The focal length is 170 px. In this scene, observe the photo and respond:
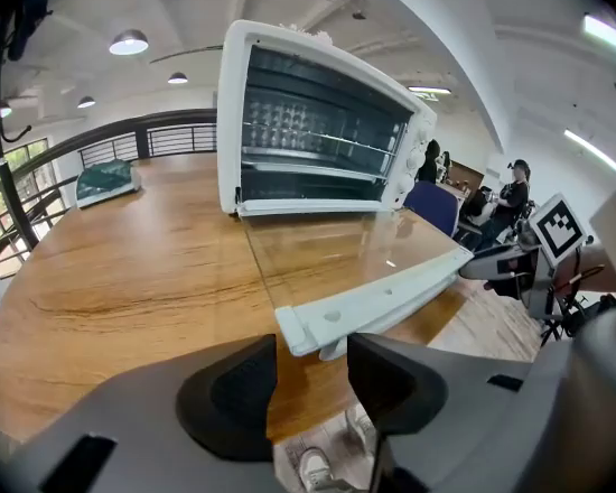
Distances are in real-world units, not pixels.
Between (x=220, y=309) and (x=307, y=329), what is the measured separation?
0.097m

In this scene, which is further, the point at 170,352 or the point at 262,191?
the point at 262,191

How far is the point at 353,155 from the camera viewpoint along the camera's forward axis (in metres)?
0.424

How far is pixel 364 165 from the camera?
396 millimetres

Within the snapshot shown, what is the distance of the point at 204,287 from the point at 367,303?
159 mm

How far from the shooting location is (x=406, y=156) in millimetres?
308

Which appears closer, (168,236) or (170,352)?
(170,352)

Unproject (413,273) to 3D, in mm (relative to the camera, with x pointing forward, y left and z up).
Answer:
(140, -98, -25)

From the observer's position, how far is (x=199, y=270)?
0.175m

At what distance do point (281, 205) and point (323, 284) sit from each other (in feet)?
0.481

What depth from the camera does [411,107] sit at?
0.787 ft

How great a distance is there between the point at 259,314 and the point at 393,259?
218mm

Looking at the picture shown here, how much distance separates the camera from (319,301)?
10.7 centimetres

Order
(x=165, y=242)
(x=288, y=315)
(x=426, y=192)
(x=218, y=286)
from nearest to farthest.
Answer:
(x=288, y=315), (x=218, y=286), (x=165, y=242), (x=426, y=192)

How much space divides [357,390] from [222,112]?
284 millimetres

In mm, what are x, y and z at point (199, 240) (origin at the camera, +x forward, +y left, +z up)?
(214, 151, 9)

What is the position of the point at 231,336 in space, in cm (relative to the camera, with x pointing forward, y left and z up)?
(12.7, 6.6, -7.7)

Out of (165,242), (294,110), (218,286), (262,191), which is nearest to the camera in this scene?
(218,286)

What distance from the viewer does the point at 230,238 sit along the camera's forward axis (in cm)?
22.9

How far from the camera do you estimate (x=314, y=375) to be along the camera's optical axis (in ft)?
0.365

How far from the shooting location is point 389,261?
0.819ft

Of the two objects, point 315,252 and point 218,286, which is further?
point 315,252

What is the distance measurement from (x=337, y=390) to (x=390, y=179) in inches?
15.45
